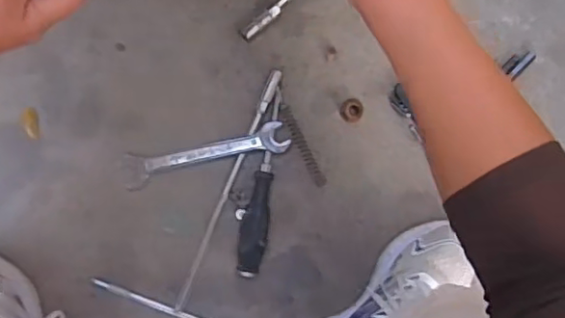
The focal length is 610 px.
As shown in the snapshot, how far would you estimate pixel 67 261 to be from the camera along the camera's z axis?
66.4 cm

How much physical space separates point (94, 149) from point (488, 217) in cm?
44.7

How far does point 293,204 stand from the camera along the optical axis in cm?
68.6

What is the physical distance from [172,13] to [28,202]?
0.838ft

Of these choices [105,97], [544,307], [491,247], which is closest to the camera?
[544,307]

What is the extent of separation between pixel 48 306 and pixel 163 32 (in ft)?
1.052

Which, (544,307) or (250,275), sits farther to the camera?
(250,275)

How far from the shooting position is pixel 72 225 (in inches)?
26.16

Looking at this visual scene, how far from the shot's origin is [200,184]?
67.3cm

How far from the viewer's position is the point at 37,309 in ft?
2.106

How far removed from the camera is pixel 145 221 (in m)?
0.673

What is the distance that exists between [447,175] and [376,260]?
333mm

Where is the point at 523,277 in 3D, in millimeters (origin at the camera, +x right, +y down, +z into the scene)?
(140, 69, 347)

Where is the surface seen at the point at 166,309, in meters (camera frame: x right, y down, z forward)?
(-0.129, 0.167, 0.674)

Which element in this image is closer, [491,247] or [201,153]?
[491,247]

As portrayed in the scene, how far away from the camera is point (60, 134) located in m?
0.661

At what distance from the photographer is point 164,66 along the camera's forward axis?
2.179ft

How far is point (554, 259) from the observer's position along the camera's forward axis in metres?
0.330

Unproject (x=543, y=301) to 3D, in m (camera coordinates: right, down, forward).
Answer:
(0.144, 0.079, 0.330)

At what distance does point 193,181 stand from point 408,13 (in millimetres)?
364

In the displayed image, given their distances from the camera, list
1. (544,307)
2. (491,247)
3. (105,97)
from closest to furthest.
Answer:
(544,307)
(491,247)
(105,97)

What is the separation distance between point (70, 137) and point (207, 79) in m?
0.160

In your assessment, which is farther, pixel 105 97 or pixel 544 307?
pixel 105 97
